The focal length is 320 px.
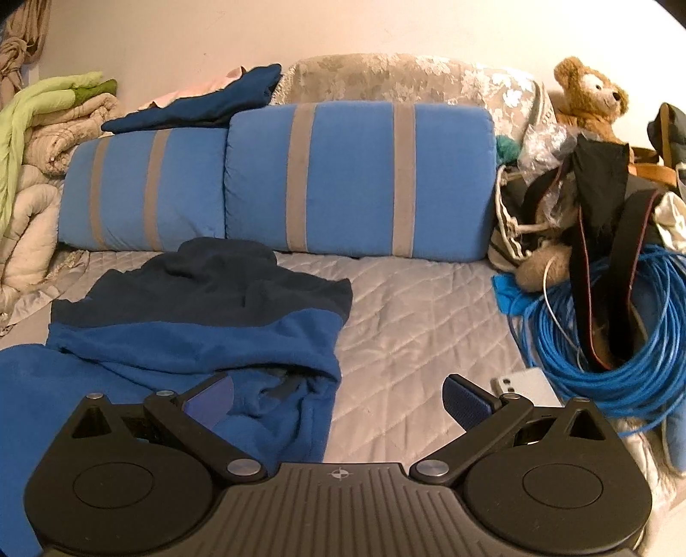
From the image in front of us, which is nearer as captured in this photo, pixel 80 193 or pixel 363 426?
pixel 363 426

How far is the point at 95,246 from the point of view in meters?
0.704

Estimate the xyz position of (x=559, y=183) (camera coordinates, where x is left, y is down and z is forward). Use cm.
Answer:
(-40.2, -21.0, 44.7)

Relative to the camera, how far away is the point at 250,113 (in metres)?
0.601

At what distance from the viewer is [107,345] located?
0.364m

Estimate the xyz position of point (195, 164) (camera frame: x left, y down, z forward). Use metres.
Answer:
(0.326, -0.310, 0.638)

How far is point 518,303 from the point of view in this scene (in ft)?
1.586

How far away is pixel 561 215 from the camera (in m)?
0.449

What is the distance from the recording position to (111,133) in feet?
2.106

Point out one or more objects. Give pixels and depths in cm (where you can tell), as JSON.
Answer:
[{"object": "blue cable coil", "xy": [600, 343]}, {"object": "quilted bedspread", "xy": [407, 326], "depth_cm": 45.5}, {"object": "striped cushions", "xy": [356, 180], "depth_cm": 58.1}]

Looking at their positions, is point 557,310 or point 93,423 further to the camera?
point 557,310

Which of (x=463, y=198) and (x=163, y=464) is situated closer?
(x=163, y=464)

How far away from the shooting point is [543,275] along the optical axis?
0.443 meters

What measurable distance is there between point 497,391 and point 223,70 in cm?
109.2

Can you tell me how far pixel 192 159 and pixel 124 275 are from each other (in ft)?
1.005

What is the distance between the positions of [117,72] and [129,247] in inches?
31.32

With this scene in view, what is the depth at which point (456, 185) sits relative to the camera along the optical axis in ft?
1.796

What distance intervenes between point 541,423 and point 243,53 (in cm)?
109.1
